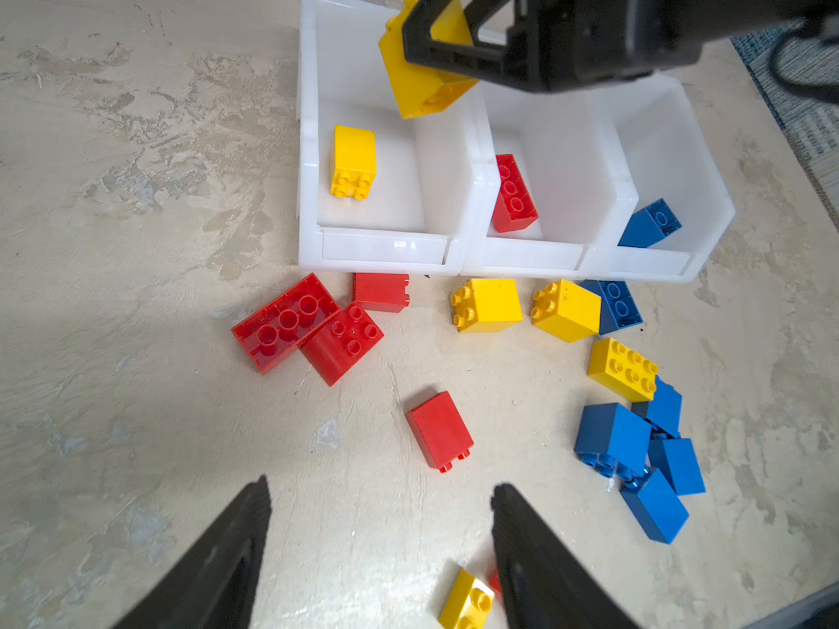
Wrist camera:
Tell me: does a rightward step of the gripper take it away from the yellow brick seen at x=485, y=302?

Nope

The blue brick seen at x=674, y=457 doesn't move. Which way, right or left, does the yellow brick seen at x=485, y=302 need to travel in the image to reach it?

Right

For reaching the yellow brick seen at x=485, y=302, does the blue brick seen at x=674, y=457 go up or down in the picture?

Up

